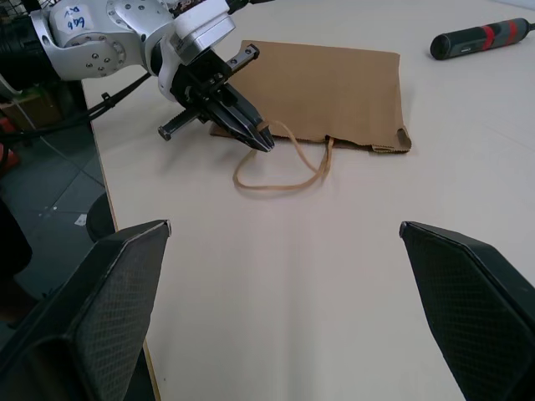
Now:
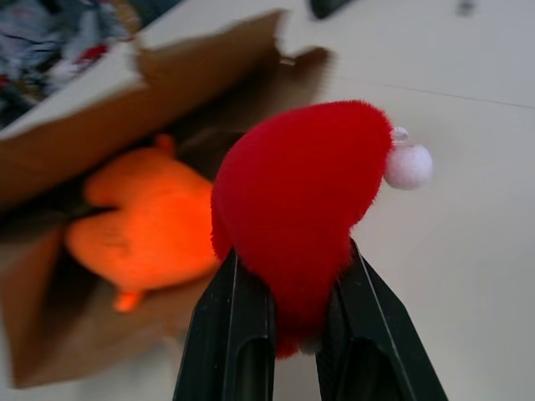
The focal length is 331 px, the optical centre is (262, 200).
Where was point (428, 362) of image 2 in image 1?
on the gripper
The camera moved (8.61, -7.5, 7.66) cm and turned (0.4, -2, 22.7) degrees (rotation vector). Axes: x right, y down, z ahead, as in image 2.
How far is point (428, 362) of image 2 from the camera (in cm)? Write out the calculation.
Same point in image 1: it moves with the camera, so can't triangulate
Estimated depth ~ 5.7 cm
